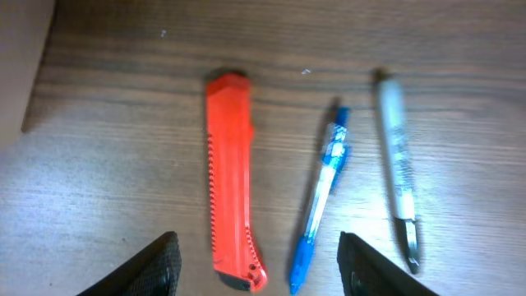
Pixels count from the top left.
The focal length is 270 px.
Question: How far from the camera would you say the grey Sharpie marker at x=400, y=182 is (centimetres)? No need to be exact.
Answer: about 16 cm

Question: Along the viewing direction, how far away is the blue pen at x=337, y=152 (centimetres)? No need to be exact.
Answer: about 16 cm

